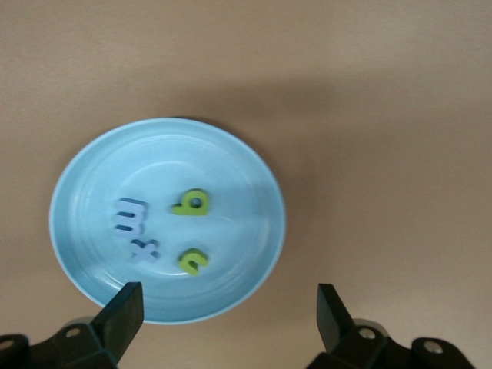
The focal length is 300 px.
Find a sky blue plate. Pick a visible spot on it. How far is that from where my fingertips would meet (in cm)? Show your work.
Where the fingertips would meet: at (229, 300), depth ≈ 16.4 cm
Sky blue plate: at (85, 177), depth ≈ 24.8 cm
Forward = object depth − fingertip depth = 24.8 − 16.4 = 8.4 cm
Right of the fingertips ≈ -12.6 cm
Down from the fingertips ≈ -7.1 cm
Total distance = √(forward² + right² + down²) = √(8.4² + (-12.6)² + (-7.1)²) = 16.7 cm
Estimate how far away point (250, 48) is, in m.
0.248
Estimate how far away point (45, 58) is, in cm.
22.7
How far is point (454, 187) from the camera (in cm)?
32.7
